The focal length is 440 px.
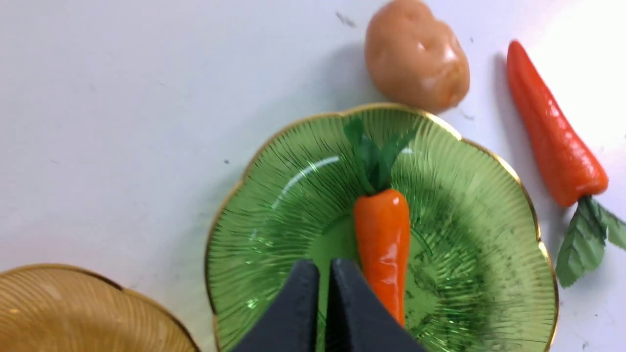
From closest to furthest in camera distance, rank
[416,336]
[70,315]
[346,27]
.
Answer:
[70,315] < [416,336] < [346,27]

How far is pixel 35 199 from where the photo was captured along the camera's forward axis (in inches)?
13.56

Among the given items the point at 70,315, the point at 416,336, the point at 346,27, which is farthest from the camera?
the point at 346,27

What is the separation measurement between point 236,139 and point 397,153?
0.13m

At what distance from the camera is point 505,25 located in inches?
16.17

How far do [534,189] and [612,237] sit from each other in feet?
0.22

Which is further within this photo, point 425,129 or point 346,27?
point 346,27

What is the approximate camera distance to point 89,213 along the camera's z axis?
34.6cm

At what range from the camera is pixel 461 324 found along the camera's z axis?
1.140ft

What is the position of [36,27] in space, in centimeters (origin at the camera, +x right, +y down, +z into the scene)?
(-23.2, -12.9, 36.9)

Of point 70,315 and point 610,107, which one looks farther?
point 610,107

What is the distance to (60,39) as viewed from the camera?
0.37 metres

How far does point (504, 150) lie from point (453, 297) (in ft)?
0.45

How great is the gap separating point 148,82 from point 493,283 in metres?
0.32

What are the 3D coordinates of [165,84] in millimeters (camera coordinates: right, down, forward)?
(-125, -81, 371)

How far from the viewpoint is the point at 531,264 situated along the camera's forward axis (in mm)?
335

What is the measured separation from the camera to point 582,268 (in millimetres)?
351

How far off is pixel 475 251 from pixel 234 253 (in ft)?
0.63

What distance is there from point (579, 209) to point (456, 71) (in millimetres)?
150

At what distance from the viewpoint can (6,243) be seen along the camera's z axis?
33.7 centimetres

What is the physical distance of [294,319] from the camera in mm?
84

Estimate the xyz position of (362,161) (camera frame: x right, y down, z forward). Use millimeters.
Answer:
(37, -15, 340)

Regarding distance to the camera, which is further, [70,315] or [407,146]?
[407,146]
